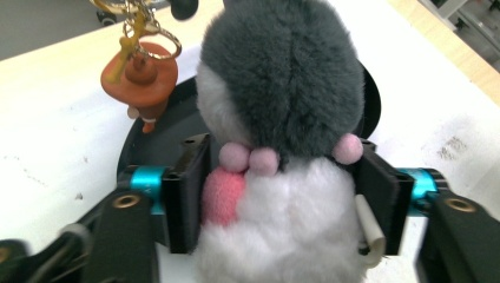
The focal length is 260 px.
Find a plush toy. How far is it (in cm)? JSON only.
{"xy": [280, 80], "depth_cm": 7.2}
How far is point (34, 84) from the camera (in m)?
0.24
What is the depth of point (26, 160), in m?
0.21
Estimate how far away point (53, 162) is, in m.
0.22
